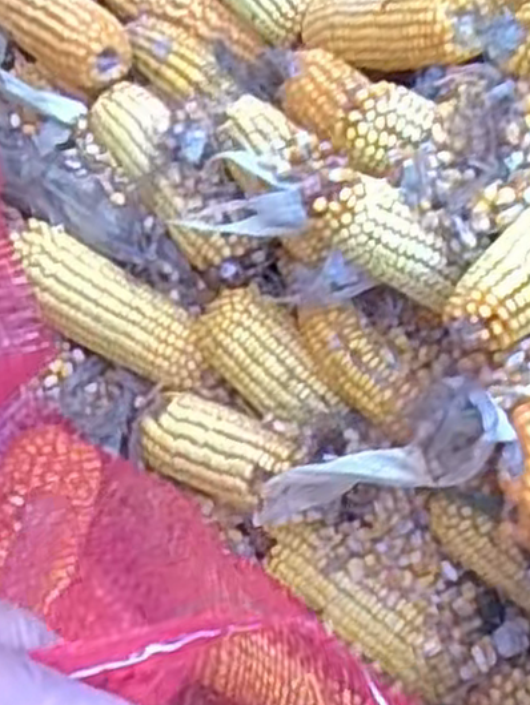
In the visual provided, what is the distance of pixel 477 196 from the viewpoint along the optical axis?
46.3 cm

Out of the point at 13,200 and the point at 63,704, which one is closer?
the point at 63,704

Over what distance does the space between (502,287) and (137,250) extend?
259 mm

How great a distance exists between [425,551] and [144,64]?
34.7cm

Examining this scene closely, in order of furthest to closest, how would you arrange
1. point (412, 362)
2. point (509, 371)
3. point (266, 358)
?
point (266, 358), point (412, 362), point (509, 371)

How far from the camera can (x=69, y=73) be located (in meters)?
0.635

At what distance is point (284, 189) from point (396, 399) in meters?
0.126

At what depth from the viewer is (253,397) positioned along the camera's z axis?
570 mm

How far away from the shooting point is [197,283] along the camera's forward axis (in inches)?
24.61

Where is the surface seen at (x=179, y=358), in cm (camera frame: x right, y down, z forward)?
(-5.1, 0.3, 61.1)

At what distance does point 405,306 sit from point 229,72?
0.206 metres

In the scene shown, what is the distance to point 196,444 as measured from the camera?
0.574m

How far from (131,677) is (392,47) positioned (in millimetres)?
393

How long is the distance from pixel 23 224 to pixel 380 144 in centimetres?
27.4

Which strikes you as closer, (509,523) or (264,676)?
(509,523)

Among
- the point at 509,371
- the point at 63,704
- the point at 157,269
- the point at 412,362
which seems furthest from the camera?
the point at 157,269

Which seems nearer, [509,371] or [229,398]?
[509,371]

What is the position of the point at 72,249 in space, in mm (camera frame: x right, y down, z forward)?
(-119, -64, 629)

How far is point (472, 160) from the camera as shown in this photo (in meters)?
0.466

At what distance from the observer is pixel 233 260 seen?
1.951ft

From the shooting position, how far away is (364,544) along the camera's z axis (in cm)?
55.5

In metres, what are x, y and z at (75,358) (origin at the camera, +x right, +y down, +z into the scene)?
(-0.118, 0.003, 0.641)

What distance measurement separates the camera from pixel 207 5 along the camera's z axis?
65.8 centimetres
